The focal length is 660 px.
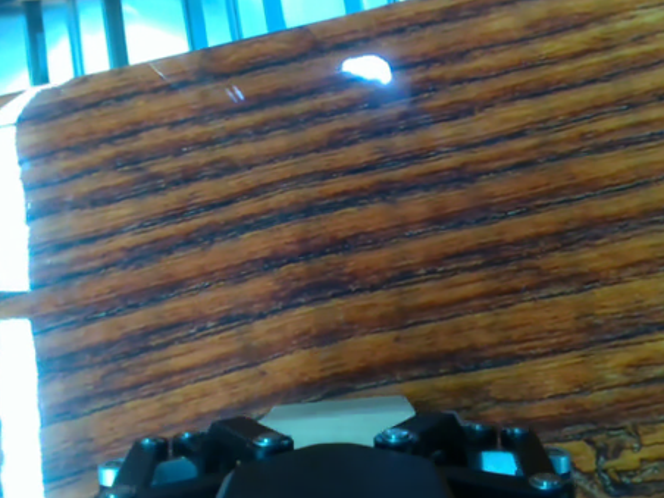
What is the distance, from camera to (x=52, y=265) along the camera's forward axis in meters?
0.323

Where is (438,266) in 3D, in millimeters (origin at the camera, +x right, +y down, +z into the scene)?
(51, 8, 315)

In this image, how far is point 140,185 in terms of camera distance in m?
0.325

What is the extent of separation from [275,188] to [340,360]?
8.8 cm

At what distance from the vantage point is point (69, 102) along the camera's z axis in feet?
1.086

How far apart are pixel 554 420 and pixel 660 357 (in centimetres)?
5.7

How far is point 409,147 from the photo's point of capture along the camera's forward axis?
32.1cm

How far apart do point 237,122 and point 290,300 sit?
3.59 inches

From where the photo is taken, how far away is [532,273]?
1.025 feet

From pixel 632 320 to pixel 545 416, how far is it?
0.060m

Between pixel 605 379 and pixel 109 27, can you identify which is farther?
pixel 109 27

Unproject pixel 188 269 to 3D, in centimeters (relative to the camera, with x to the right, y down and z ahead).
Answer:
(-6.9, 1.0, 32.0)

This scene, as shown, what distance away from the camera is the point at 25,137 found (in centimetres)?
33.0

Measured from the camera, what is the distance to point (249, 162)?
324 mm

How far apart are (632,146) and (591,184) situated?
0.090 ft

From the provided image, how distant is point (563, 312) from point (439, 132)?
0.339 feet

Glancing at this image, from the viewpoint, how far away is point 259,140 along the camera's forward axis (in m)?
0.325

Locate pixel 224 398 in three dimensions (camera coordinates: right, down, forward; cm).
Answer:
(-5.0, 7.0, 31.3)

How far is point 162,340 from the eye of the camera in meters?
0.317
